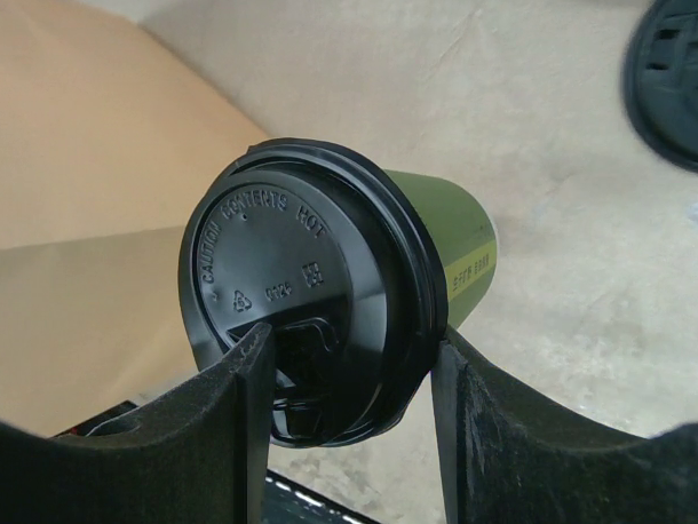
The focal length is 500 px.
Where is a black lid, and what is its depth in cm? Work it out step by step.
Position in the image: (309, 257)
Opposite edges: (212, 188), (413, 392)
Size in pixels = sqrt((413 - 212)**2 + (392 - 188)**2) = 286 px
Physical size ~ 8.0 cm
Distance = focal length * physical size / size in pixels = 500 * 8.0 / 286 = 14.0 cm
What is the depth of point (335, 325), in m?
0.129
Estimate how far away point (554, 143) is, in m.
0.242
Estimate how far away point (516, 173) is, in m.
0.254
